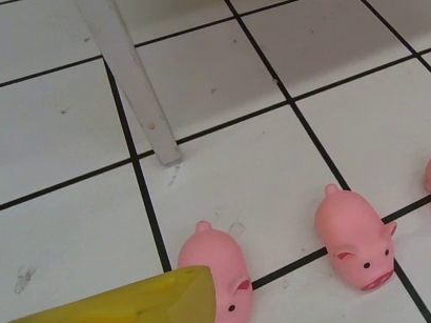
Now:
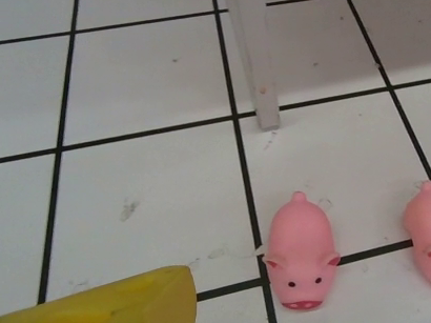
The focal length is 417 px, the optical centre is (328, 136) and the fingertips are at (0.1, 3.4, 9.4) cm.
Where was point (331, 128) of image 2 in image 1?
[236, 151]
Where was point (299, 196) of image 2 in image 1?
[203, 226]
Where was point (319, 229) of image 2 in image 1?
[227, 256]
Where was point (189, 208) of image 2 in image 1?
[93, 263]
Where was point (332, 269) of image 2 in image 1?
[248, 293]
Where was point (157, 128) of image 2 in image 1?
[50, 186]
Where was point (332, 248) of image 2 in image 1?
[244, 272]
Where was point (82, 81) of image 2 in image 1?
out of view
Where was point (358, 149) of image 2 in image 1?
[265, 167]
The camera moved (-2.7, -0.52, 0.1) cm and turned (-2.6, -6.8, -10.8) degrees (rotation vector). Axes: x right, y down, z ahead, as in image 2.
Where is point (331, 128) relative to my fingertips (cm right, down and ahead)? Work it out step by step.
Match in image 1: (236, 151)
Lens distortion: small
With the camera's turn undone = (236, 151) rotated by (2.6, 6.8, 10.8) degrees = (287, 119)
Disparity in x = 287 - 331 = -44 px
Pixels from centre = 287 - 328 = -41 px
Depth = (focal length * move right - pixels from centre * move ahead) / disparity = (417 * (-2.7) - (-41) * 0.1) / (-44) = (-1125.9 - (-4.1)) / (-44) = -1121.8 / (-44) = 25.5 cm
Right of the camera = (x - centre x) * depth / focal length = (331 - 328) * 25.5 / 417 = 0.2 cm
Down from the camera = (y - centre y) * depth / focal length = (128 - 136) * 25.5 / 417 = -0.5 cm
Offset = (right, down, depth) - fingertips = (0.2, -0.5, 25.5) - (0.1, 3.4, 9.4) = (0.1, -3.9, 16.1) cm
If I closed now, would that point be between the fingertips? no
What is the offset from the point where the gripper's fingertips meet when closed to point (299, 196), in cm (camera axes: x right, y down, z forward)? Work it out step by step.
Match in image 1: (203, 226)
Lens distortion: small
With the camera's turn undone = (203, 226) rotated by (2.6, 6.8, 10.8) degrees = (244, 185)
Disparity in x = 244 - 299 = -55 px
Pixels from centre = 244 - 328 = -84 px
Depth = (focal length * move right - pixels from centre * move ahead) / disparity = (417 * (-2.7) - (-84) * 0.1) / (-55) = (-1125.9 - (-8.4)) / (-55) = -1117.5 / (-55) = 20.3 cm
Right of the camera = (x - centre x) * depth / focal length = (299 - 328) * 20.3 / 417 = -1.4 cm
Down from the camera = (y - centre y) * depth / focal length = (196 - 136) * 20.3 / 417 = 2.9 cm
Offset = (right, down, depth) - fingertips = (-1.4, 2.9, 20.3) - (0.1, 3.4, 9.4) = (-1.5, -0.5, 10.9) cm
If I closed now, would that point be between the fingertips? no
